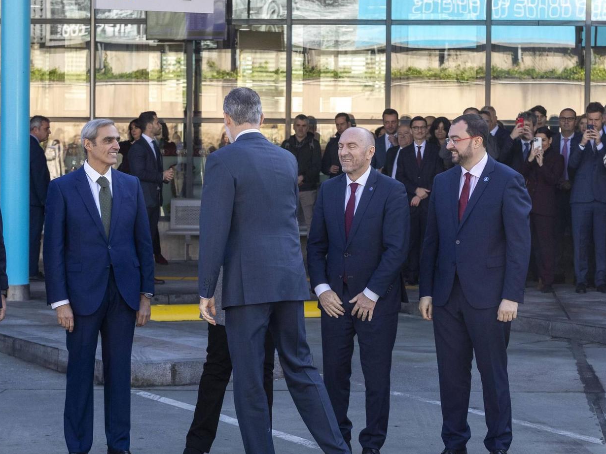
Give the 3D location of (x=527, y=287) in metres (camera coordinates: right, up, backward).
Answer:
(2.55, -0.69, -14.38)

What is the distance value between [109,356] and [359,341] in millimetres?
1336

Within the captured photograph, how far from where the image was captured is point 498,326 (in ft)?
21.7

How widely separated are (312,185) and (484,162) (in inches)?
376

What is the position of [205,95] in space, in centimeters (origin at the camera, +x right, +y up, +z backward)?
(-145, 196, -1869)

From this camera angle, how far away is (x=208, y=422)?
22.1 feet

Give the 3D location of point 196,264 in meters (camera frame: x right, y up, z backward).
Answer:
(-1.56, -0.55, -18.29)

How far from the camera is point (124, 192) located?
22.0ft

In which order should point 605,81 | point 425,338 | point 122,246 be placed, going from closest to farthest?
point 122,246 → point 425,338 → point 605,81

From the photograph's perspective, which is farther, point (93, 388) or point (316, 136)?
point (316, 136)

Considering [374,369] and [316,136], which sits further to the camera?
[316,136]

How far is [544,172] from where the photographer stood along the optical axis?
13.7 metres

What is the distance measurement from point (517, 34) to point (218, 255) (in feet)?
44.9

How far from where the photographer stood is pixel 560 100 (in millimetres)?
18517

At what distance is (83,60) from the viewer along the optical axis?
18.7 m

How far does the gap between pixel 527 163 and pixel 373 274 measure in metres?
7.57

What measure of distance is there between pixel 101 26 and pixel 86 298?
12.8m

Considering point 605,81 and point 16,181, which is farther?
point 605,81

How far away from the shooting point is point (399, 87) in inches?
734

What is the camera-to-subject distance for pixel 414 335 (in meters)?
11.7

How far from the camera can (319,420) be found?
5.90 m

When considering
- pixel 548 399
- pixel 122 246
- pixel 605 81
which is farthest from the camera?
pixel 605 81

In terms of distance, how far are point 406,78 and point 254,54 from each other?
228cm
